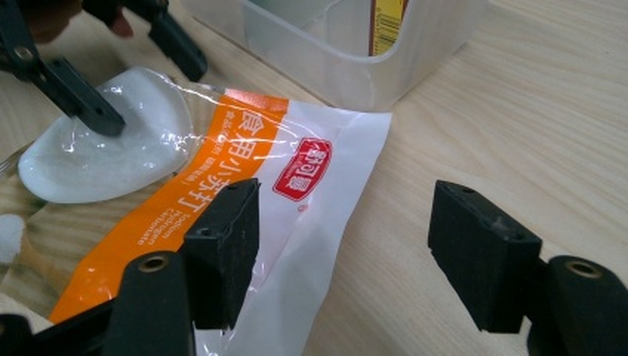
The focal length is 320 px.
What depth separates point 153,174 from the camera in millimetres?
166

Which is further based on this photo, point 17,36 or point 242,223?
point 17,36

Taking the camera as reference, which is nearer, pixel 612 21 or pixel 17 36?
pixel 17 36

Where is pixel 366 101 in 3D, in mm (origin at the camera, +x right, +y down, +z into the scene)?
(30, -43, 183)

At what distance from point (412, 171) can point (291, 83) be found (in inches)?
4.10

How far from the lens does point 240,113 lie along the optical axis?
0.18m

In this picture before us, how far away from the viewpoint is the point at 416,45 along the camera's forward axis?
168 mm

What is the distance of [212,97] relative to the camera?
178mm

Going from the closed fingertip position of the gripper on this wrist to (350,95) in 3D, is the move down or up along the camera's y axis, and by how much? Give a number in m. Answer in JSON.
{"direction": "up", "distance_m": 0.053}

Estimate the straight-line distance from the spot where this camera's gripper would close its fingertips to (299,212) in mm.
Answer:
55

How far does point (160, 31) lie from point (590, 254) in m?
0.25

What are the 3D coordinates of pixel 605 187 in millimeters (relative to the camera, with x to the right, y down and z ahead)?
(152, 5, 166)

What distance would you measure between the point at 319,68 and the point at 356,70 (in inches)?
1.12

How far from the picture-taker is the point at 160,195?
150 millimetres

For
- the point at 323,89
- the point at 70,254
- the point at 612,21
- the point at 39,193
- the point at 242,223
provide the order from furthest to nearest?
the point at 612,21, the point at 323,89, the point at 39,193, the point at 70,254, the point at 242,223

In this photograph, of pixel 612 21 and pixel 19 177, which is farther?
pixel 612 21

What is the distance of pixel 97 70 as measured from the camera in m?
0.24

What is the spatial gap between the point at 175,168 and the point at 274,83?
0.308ft

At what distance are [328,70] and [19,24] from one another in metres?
0.14

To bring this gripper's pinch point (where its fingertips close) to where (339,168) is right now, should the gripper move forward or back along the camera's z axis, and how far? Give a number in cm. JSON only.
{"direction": "forward", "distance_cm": 5.8}

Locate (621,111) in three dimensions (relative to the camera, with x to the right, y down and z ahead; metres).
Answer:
(0.186, -0.040, 0.194)

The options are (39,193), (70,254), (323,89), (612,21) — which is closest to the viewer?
(70,254)

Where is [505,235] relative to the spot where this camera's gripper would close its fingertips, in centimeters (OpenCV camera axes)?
(3.2, 0.6, -4.4)

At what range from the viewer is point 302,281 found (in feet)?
0.49

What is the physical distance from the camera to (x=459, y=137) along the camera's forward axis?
7.52 inches

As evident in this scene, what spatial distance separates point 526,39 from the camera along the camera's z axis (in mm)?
238
